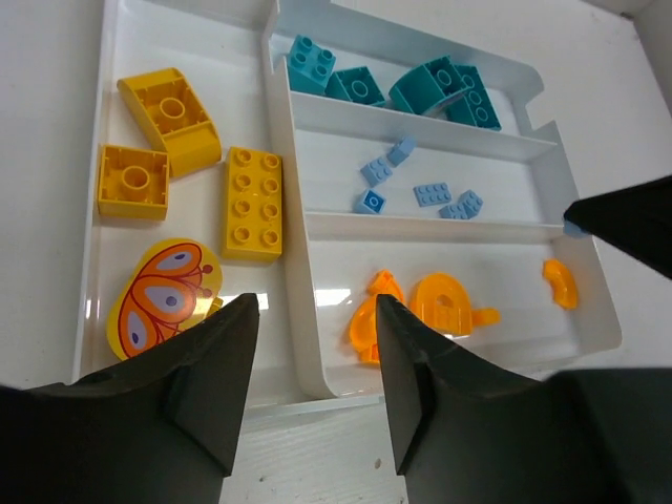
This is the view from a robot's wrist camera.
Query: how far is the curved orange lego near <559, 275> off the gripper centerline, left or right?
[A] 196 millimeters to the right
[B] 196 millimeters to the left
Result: A
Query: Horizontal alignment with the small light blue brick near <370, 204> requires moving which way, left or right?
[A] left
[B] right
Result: B
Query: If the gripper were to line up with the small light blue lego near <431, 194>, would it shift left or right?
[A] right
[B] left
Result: A
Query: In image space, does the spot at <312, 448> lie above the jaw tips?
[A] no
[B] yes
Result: A
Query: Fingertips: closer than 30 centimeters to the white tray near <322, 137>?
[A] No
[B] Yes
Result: B
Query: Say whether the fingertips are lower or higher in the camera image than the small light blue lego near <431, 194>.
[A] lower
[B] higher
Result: A
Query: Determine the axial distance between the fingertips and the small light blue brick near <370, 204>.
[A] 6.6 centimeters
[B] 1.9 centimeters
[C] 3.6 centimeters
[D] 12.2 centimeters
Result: D
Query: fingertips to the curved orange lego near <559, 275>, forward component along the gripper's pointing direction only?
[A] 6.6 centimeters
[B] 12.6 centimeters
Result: B
